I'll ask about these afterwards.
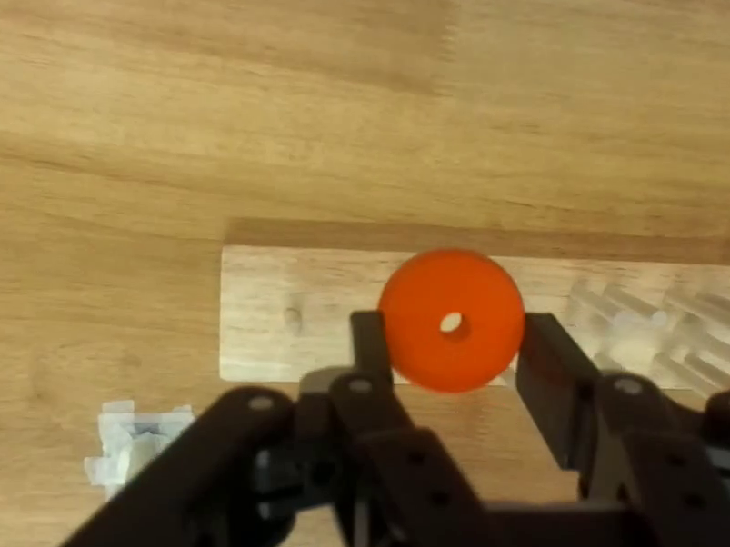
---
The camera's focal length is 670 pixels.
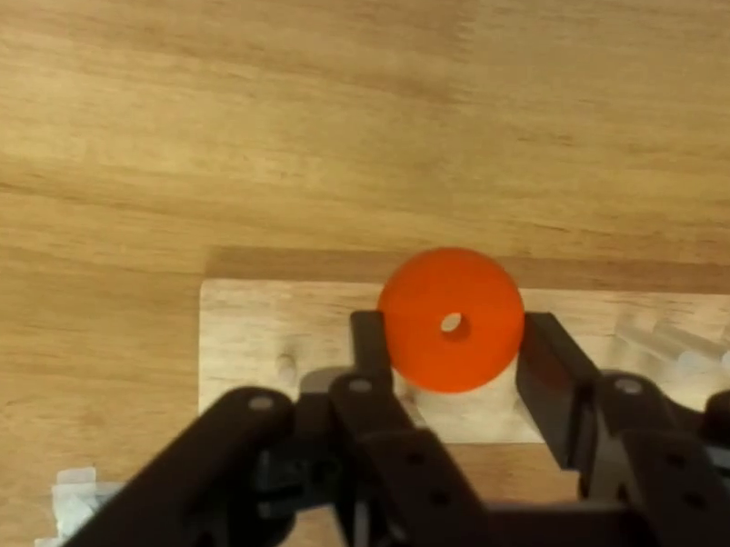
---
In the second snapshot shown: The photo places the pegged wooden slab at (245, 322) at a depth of 20.5 cm.
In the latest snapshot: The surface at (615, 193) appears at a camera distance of 23.4 cm.
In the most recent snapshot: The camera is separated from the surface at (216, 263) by 21.4 cm.
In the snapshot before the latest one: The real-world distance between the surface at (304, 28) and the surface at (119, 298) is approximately 12.2 cm.
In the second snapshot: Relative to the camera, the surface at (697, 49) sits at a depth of 23.1 cm.
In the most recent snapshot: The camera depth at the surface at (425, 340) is 16.5 cm.
